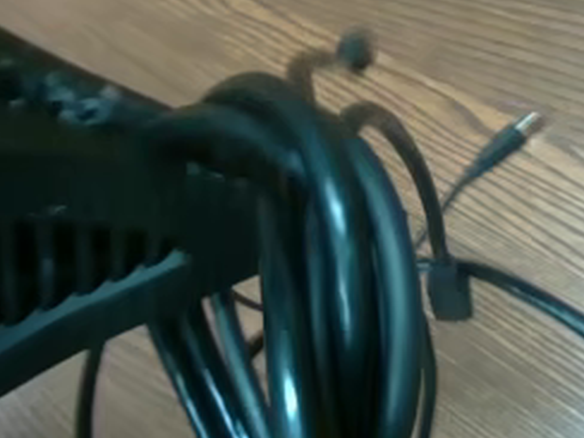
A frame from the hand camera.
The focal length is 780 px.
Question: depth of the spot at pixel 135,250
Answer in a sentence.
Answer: That's 119 mm.

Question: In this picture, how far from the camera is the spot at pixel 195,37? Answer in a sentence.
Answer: It's about 537 mm away.

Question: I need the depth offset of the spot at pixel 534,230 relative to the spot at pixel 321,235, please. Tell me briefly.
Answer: Just about 303 mm.

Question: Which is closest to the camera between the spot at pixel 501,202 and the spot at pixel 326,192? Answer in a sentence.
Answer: The spot at pixel 326,192 sits closer.

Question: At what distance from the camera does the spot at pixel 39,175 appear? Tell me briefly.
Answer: 98 mm from the camera.

